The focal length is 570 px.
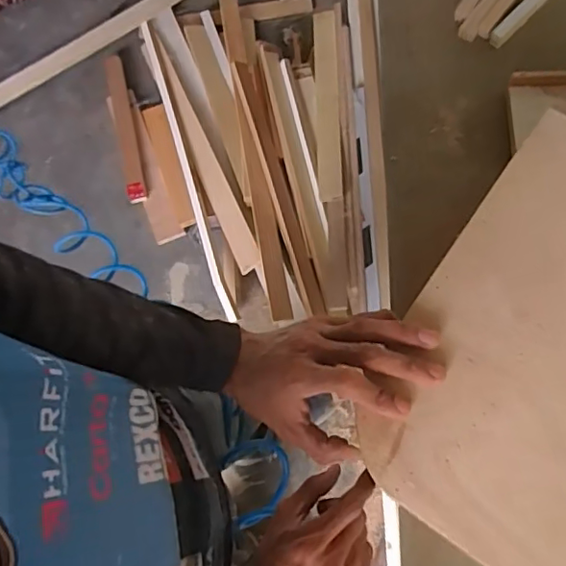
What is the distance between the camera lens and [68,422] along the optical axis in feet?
1.184

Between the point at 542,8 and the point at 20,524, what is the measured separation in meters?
0.708

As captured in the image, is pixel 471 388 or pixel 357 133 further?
pixel 357 133

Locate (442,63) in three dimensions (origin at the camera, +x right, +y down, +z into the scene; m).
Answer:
(0.189, -0.259, 0.658)

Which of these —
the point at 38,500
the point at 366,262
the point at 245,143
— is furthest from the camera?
the point at 245,143

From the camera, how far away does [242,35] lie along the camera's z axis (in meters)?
1.618

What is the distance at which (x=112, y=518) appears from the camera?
378mm

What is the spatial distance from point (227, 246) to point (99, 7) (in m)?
0.805

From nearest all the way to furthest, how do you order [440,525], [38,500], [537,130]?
[38,500] → [440,525] → [537,130]

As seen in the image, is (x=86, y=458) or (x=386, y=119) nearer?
(x=86, y=458)

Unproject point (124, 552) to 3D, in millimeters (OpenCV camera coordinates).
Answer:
(-100, 173, 378)

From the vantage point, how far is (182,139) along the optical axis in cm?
158.0

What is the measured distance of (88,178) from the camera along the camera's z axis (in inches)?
62.75

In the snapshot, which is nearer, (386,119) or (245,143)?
(386,119)

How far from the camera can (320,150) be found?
1.407m

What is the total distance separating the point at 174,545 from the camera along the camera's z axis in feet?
1.321

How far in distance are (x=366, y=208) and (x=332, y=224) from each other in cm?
8.8

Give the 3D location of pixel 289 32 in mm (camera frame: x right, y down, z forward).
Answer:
(24, -690, 1588)

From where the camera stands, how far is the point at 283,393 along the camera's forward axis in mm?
414

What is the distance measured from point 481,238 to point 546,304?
6.9cm

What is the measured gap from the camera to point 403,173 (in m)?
0.620

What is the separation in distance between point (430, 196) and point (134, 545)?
428mm

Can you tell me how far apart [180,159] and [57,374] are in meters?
1.273
